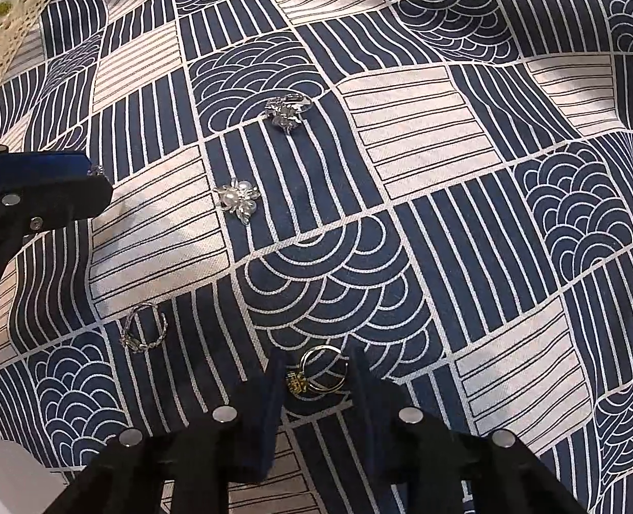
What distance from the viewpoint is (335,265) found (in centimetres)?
13.0

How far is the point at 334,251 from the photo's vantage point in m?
0.131

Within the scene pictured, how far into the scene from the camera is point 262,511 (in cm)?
10.4

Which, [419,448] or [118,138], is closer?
[419,448]

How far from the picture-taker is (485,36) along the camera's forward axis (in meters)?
0.153

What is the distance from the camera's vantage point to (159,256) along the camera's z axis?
5.19 inches

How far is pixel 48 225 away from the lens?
0.260ft

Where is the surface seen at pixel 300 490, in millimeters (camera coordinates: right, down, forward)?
(-7, 98, 106)

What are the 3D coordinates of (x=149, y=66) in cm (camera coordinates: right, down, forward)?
(-11.4, -13.4, 16.5)

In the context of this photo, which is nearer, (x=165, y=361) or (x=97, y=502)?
(x=97, y=502)

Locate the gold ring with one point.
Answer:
(322,372)

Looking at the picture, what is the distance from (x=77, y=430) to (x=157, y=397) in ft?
0.208

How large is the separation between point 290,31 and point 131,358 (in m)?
0.209

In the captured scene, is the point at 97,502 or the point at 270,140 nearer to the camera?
the point at 97,502

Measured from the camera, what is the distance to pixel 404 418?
73mm

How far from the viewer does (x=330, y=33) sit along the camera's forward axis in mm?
163

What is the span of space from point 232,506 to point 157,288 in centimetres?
10.6

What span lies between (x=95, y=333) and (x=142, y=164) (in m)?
0.091
